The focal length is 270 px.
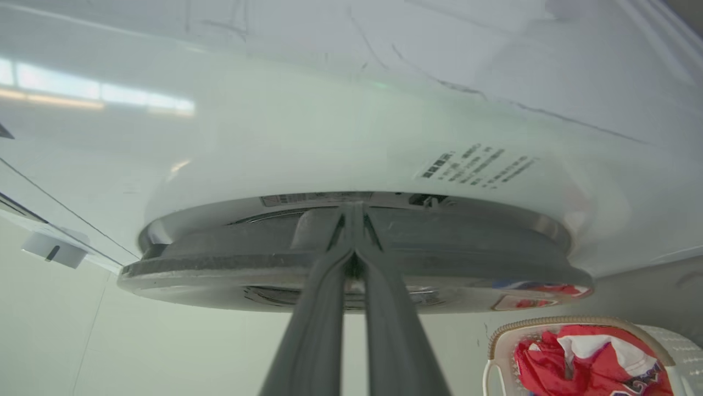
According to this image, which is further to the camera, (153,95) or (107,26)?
(153,95)

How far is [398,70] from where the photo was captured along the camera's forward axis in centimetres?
9.7

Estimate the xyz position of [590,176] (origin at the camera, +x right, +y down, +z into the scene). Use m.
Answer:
(0.139, -0.011, 0.152)

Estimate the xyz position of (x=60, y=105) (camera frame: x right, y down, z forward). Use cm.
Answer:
(-11.0, -3.4, 9.8)

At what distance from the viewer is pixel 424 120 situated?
111 mm

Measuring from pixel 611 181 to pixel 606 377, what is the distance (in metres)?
0.439

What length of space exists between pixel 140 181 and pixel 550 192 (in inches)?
9.37

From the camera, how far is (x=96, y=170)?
0.136m

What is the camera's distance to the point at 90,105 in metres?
0.099

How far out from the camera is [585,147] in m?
0.129

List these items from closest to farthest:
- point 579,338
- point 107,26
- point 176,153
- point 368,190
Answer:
point 107,26 → point 176,153 → point 368,190 → point 579,338

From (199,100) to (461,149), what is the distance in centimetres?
11.3

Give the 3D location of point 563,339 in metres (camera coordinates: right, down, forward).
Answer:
(0.354, 0.236, 0.434)

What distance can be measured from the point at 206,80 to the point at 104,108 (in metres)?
0.045

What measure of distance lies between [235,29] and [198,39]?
0.037 feet

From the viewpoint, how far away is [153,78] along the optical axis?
0.090m

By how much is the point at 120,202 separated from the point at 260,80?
14.2cm

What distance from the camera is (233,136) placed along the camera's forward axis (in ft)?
0.380

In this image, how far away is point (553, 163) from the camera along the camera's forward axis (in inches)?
5.48

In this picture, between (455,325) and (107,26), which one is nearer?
(107,26)

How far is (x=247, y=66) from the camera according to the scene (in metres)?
0.088

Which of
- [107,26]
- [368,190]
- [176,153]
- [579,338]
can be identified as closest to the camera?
[107,26]

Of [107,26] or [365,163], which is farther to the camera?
[365,163]
